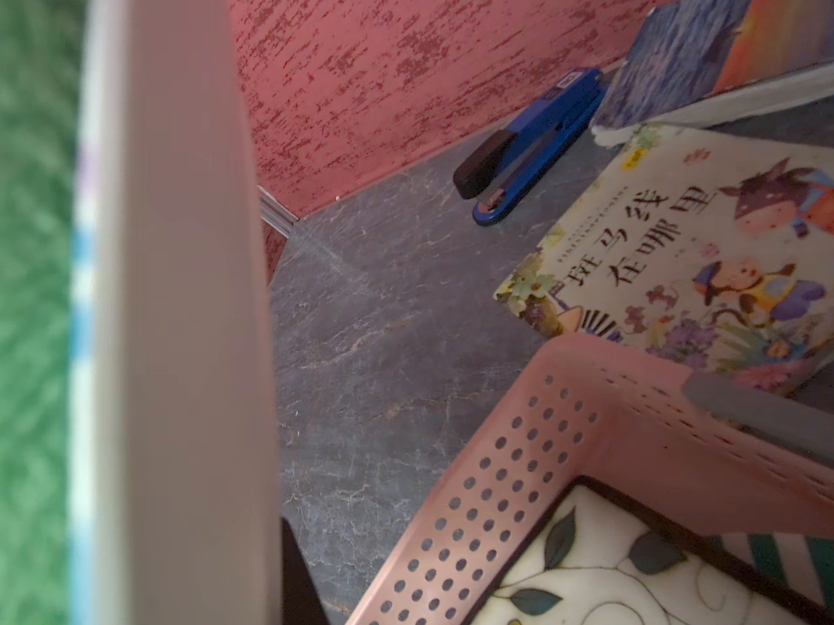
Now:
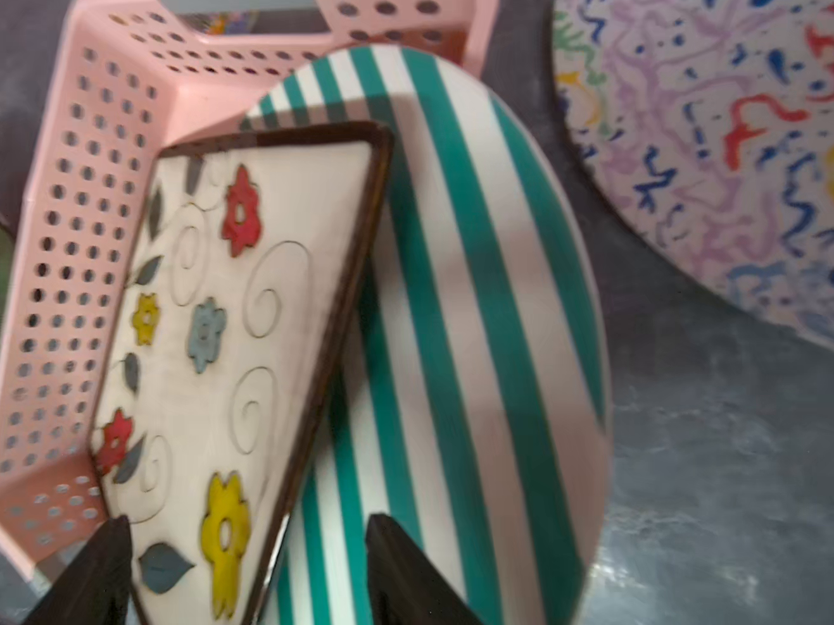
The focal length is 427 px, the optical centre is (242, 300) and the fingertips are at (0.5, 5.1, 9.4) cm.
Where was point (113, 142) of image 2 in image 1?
[536, 453]
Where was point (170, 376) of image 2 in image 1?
out of view
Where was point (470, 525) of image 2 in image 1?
out of view
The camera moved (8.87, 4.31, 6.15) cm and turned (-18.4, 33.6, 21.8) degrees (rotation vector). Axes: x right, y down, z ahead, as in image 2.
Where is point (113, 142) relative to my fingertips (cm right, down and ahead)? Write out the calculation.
Match in image 1: (536, 453)
Lens distortion: small
With the camera's turn undone = (536, 453) rotated by (18.4, -33.6, -21.8) degrees = (253, 243)
Shift in x = 253 - 113 = 140 px
Pixels from centre = 253 - 242 = 11 px
Depth = (focal length * move right - pixels from centre * move ahead) / shift = (427 * 8.87 - 11 * 6.15) / 140 = (3787.49 - 67.65) / 140 = 3719.84 / 140 = 26.6 cm
Right of the camera: about -8.0 cm
Down from the camera: about -9.2 cm
Offset = (right, down, depth) - fingertips = (-8.0, -9.2, 26.6) - (0.5, 5.1, 9.4) = (-8.5, -14.3, 17.2) cm
Between the fingers? no
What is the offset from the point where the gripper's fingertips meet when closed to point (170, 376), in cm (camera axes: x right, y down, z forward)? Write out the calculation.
Match in image 1: out of view, so can't triangulate
Estimated depth: about 23.9 cm
Right of the camera: about -4.0 cm
Down from the camera: about 3.9 cm
Offset = (right, down, depth) - fingertips = (-4.0, 3.9, 23.9) - (0.5, 5.1, 9.4) = (-4.5, -1.2, 14.5) cm
Between the fingers? no
